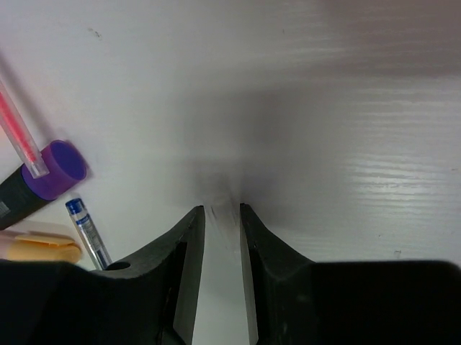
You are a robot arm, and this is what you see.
Right now, the pink pen is one hundred twenty millimetres from the gripper tips.
